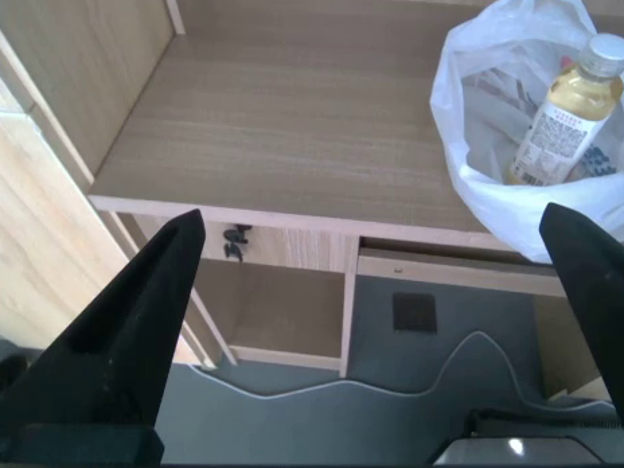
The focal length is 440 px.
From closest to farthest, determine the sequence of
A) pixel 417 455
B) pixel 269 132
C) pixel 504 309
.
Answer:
pixel 269 132, pixel 417 455, pixel 504 309

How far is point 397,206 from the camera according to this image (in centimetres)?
50.0

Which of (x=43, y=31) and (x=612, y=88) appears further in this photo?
(x=43, y=31)

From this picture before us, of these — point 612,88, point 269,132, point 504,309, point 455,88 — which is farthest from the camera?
point 504,309

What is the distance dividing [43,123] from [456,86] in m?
0.44

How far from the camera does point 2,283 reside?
78.4 centimetres

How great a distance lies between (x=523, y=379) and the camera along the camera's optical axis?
1065mm

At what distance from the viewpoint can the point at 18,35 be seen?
0.41m

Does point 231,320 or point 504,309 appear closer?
point 231,320

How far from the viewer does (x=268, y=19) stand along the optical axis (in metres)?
0.72

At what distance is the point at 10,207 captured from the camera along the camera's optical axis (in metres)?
0.58

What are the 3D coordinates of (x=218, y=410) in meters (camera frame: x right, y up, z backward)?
(-0.219, -0.419, -1.057)

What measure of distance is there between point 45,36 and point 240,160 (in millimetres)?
224

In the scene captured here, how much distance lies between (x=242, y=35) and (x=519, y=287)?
55.2cm

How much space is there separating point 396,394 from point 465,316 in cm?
28.8

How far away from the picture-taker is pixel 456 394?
3.452ft

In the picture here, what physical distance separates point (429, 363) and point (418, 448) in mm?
200

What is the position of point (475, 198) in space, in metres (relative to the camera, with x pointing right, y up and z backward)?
(0.156, 0.033, -0.420)

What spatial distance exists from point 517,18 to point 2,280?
876 mm

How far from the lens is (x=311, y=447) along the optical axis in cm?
100.3

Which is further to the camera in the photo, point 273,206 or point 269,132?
point 269,132

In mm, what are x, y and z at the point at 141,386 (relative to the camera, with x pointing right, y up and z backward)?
(-35, -31, -92)

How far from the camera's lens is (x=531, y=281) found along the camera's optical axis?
57.5 centimetres
